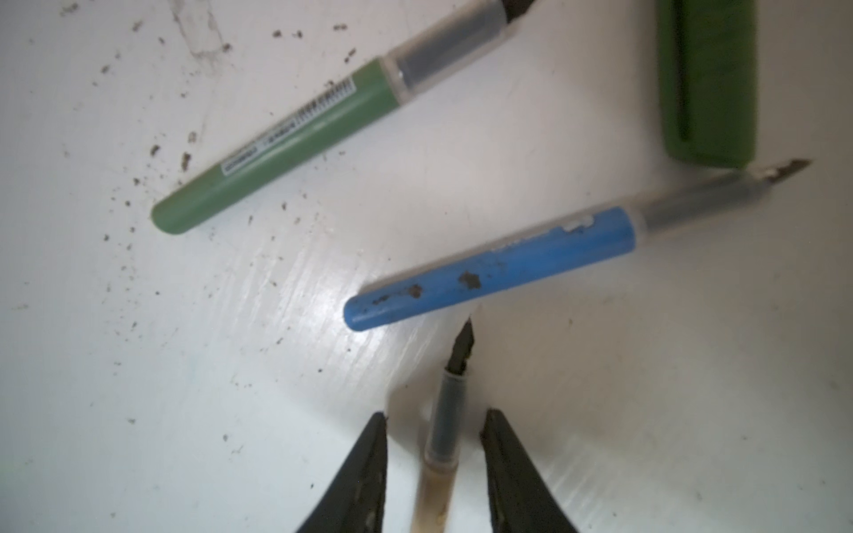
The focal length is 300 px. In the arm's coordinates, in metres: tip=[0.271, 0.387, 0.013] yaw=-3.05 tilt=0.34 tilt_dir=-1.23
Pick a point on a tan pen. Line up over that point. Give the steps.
Tan pen: pixel (444, 434)
Spot straight below the gripper: (433, 428)
Error right in the picture ≈ 0.003 m
Error up in the picture ≈ 0.000 m
Picture right, in the arm's axes = (cos(yaw), sin(yaw)) = (cos(-3.05), sin(-3.05)) = (-0.996, -0.091)
Picture up, in the arm's axes = (-sin(yaw), cos(yaw)) = (0.091, -0.996)
Move = error right × picture right + error up × picture up = 0.003 × (-0.996, -0.091) + 0.000 × (0.091, -0.996) = (-0.003, 0.000) m
New position = tip + move = (0.271, 0.387) + (-0.003, 0.000) = (0.268, 0.387) m
Length of the move = √((-0.003)² + 0.000²) = 0.003 m
Lined up already (within 0.02 m)? 0.003 < 0.02, so yes
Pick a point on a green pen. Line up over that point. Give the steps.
Green pen: pixel (286, 139)
Spot straight below the gripper: (433, 428)
Error right in the picture ≈ -0.038 m
Error up in the picture ≈ 0.082 m
Picture right, in the arm's axes = (cos(yaw), sin(yaw)) = (cos(-3.05), sin(-3.05)) = (-0.996, -0.091)
Picture up, in the arm's axes = (-sin(yaw), cos(yaw)) = (0.091, -0.996)
Move = error right × picture right + error up × picture up = -0.038 × (-0.996, -0.091) + 0.082 × (0.091, -0.996) = (0.045, -0.078) m
New position = tip + move = (0.271, 0.387) + (0.045, -0.078) = (0.316, 0.309) m
Length of the move = √(0.045² + (-0.078)²) = 0.090 m
Lined up already (within 0.02 m)? 0.090 ≥ 0.02, so no
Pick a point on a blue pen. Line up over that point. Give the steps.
Blue pen: pixel (493, 267)
Spot straight below the gripper: (433, 428)
Error right in the picture ≈ 0.017 m
Error up in the picture ≈ 0.051 m
Picture right, in the arm's axes = (cos(yaw), sin(yaw)) = (cos(-3.05), sin(-3.05)) = (-0.996, -0.091)
Picture up, in the arm's axes = (-sin(yaw), cos(yaw)) = (0.091, -0.996)
Move = error right × picture right + error up × picture up = 0.017 × (-0.996, -0.091) + 0.051 × (0.091, -0.996) = (-0.012, -0.052) m
New position = tip + move = (0.271, 0.387) + (-0.012, -0.052) = (0.259, 0.335) m
Length of the move = √((-0.012)² + (-0.052)²) = 0.053 m
Lined up already (within 0.02 m)? 0.053 ≥ 0.02, so no
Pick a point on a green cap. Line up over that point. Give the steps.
Green cap: pixel (707, 79)
Spot straight below the gripper: (433, 428)
Error right in the picture ≈ 0.063 m
Error up in the picture ≈ 0.092 m
Picture right, in the arm's axes = (cos(yaw), sin(yaw)) = (cos(-3.05), sin(-3.05)) = (-0.996, -0.091)
Picture up, in the arm's axes = (-sin(yaw), cos(yaw)) = (0.091, -0.996)
Move = error right × picture right + error up × picture up = 0.063 × (-0.996, -0.091) + 0.092 × (0.091, -0.996) = (-0.054, -0.097) m
New position = tip + move = (0.271, 0.387) + (-0.054, -0.097) = (0.217, 0.290) m
Length of the move = √((-0.054)² + (-0.097)²) = 0.111 m
Lined up already (within 0.02 m)? 0.111 ≥ 0.02, so no
